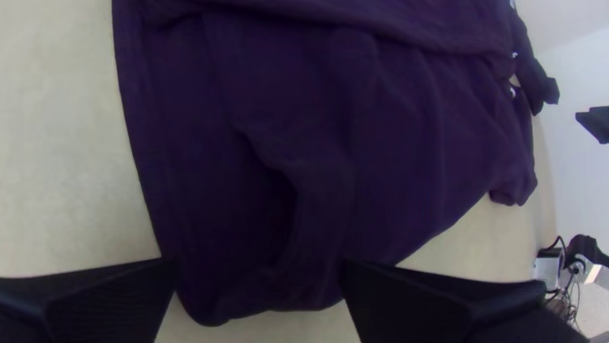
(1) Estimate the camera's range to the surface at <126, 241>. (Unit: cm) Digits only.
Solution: 11.0
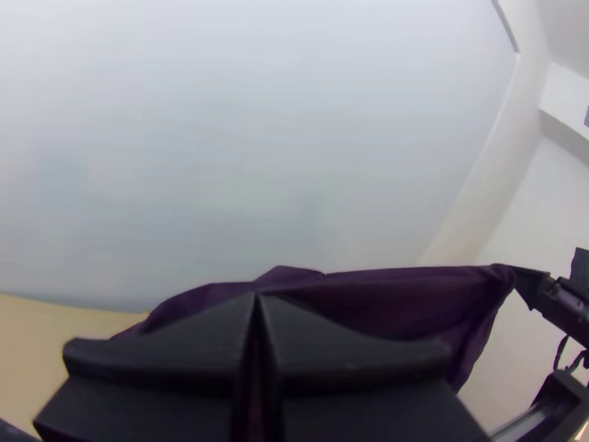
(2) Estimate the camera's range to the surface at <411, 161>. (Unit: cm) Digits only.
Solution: 60.5
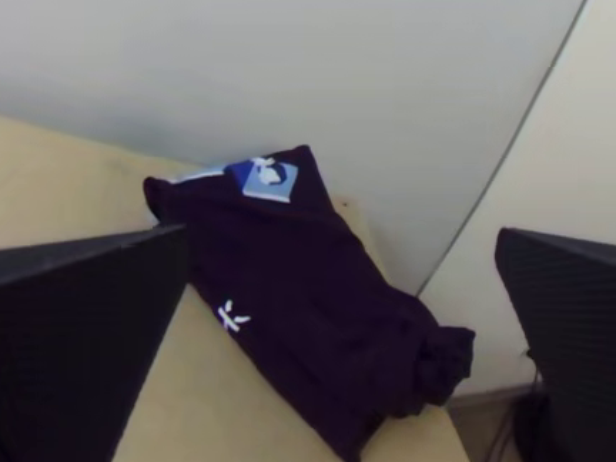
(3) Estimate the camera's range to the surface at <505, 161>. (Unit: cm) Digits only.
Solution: 78.6
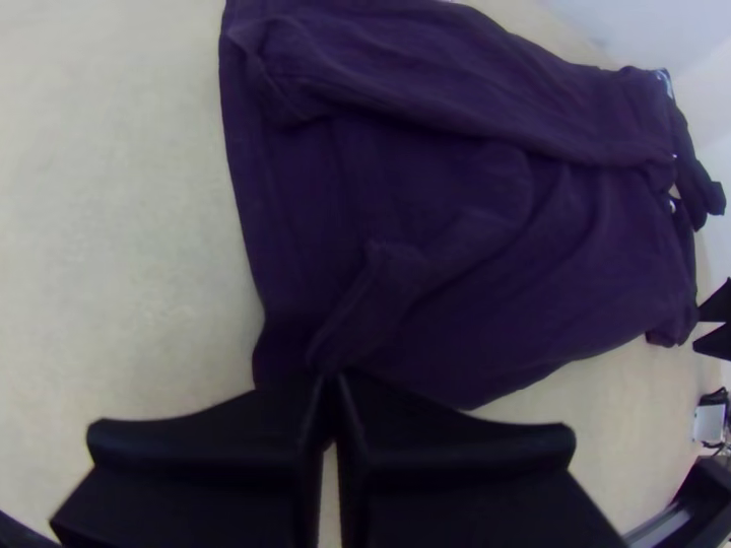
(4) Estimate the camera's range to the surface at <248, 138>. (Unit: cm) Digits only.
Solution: 14.4
